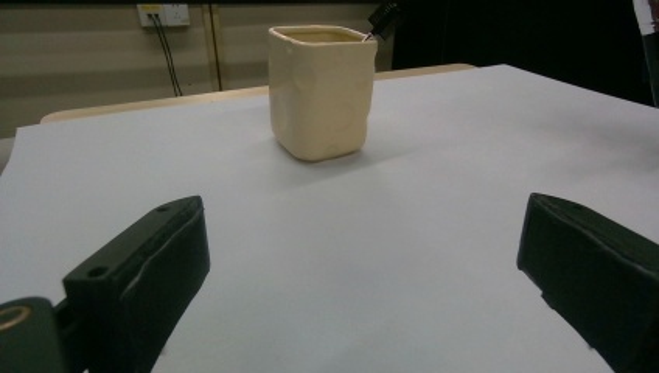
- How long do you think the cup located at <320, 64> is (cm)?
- Approx. 13.3 centimeters
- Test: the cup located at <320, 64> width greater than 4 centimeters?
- Yes
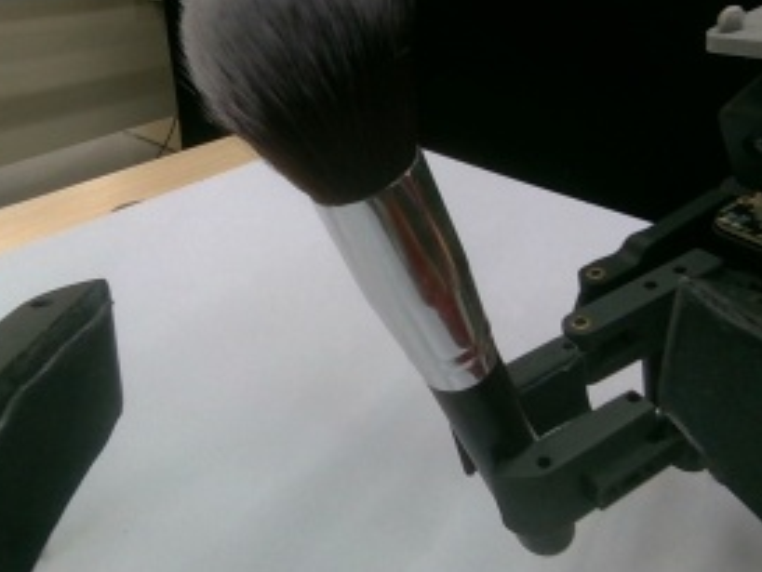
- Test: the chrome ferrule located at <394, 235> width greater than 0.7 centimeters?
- Yes
